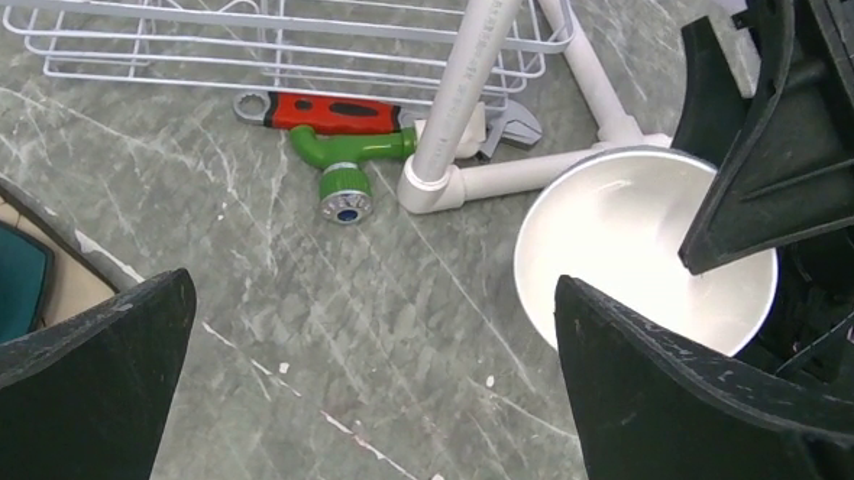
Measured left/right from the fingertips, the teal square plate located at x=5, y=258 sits 0.240 m left.
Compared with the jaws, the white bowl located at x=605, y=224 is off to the right.
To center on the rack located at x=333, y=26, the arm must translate left.
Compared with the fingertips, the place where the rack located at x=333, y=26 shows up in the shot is higher.
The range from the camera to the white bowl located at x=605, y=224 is 0.306 m.
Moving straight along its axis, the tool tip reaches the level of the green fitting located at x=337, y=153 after 0.257 m.
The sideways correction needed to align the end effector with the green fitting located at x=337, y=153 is 0.042 m left.
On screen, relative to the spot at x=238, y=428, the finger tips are higher.
